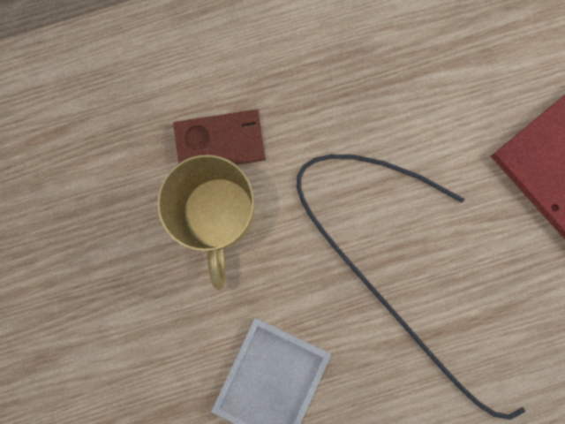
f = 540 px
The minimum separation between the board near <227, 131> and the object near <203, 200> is 0.012 meters.
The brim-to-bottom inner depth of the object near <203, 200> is 0.086 meters.
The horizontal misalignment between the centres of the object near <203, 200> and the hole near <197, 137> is 0.088 meters.
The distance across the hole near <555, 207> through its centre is 0.008 meters.
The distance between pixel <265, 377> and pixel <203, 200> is 0.203 meters.
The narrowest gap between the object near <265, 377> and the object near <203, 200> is 0.053 meters.
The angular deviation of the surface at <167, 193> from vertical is 3°.
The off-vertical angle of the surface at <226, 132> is 90°.
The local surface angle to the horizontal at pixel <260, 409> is 0°.
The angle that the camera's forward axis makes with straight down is 7°.
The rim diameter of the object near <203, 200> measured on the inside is 0.089 meters.
